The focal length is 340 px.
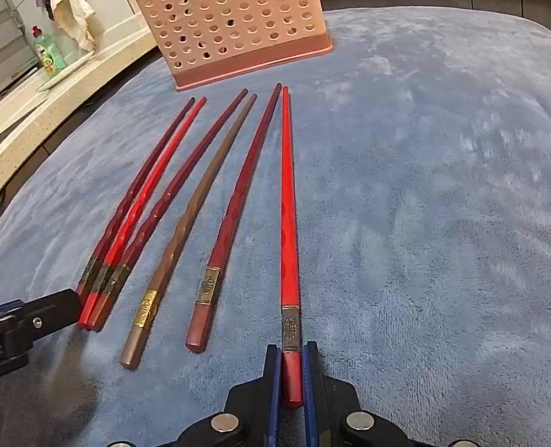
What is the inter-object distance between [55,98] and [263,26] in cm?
38.5

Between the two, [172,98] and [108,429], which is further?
[172,98]

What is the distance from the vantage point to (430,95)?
0.725 ft

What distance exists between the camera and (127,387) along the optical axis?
5.11 inches

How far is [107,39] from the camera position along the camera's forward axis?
814 millimetres

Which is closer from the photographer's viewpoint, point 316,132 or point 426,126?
point 426,126

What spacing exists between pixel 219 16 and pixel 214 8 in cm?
1.1

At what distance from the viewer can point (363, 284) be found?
0.13 metres

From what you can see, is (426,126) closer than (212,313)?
No

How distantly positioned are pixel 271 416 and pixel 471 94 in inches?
9.70

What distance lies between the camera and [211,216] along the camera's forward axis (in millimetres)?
190

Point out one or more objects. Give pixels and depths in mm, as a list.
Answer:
- brown chopstick [181, 244]: 179 mm

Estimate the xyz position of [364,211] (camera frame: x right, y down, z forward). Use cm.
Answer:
(4.2, -0.6, 16.0)

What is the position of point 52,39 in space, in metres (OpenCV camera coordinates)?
(-0.727, -0.632, 0.824)

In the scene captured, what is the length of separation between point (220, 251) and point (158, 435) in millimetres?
89

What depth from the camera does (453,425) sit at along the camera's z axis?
8.5 centimetres

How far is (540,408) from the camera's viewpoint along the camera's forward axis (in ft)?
0.25

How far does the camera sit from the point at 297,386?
110mm
